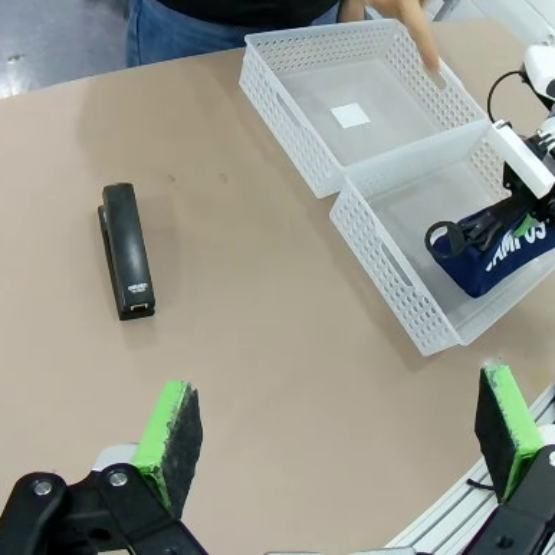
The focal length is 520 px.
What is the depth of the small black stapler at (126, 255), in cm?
45.5
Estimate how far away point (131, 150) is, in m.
0.525
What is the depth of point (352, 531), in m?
0.417
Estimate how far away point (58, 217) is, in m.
0.456
